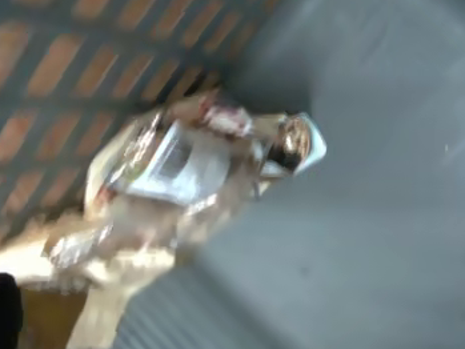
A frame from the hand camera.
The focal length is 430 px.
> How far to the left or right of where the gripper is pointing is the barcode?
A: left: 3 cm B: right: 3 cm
A
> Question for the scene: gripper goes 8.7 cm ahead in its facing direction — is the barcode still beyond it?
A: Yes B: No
A
